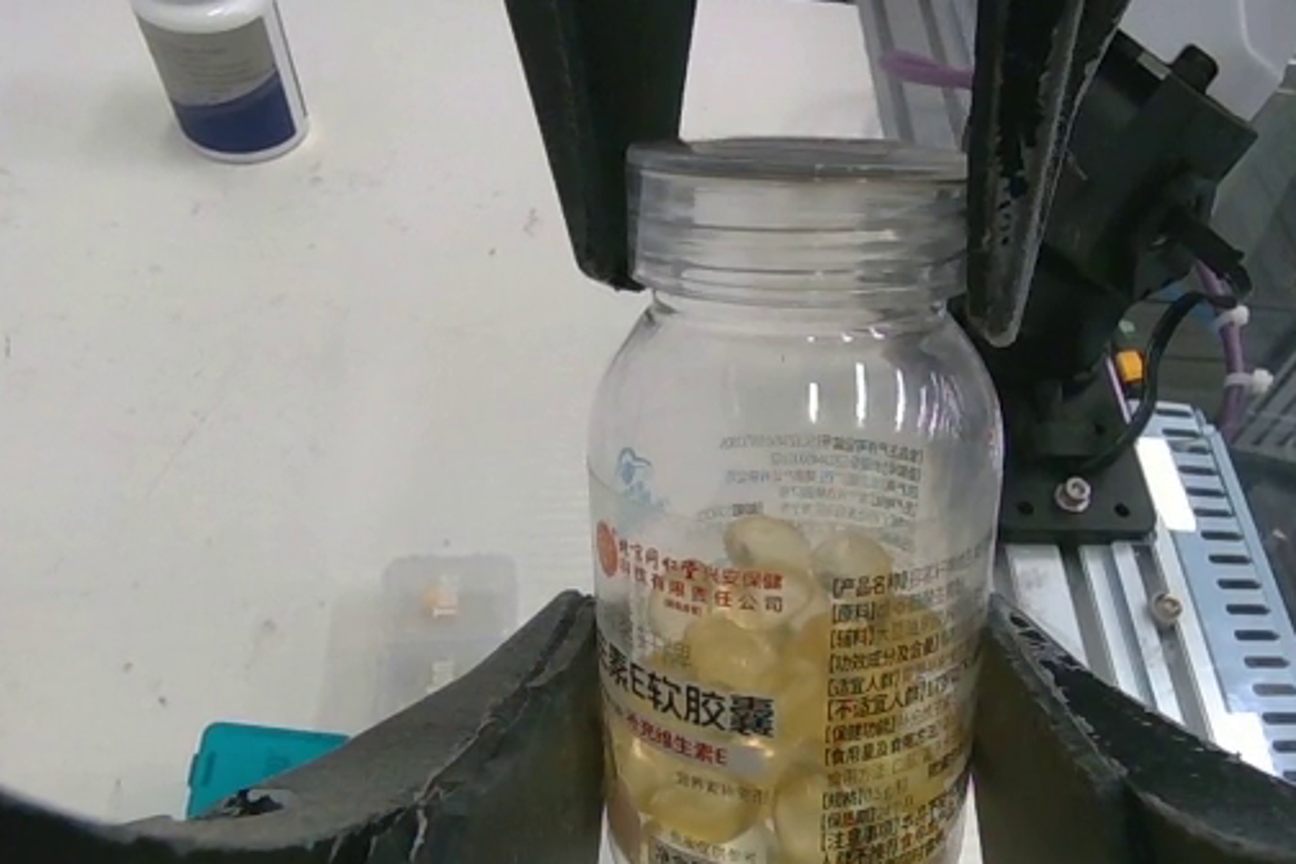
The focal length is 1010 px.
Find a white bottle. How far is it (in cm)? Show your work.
Position in the image: (209, 16)
Opposite edges: (153, 54), (276, 6)
Size in pixels = sqrt((276 - 153)^2 + (54 - 6)^2) = 132 px
Actual size ≈ 5.0 cm
Depth = focal length * actual size / size in pixels = 1010 * 5.0 / 132 = 38.3 cm
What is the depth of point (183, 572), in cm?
32.3
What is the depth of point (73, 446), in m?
0.342
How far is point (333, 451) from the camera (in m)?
0.356
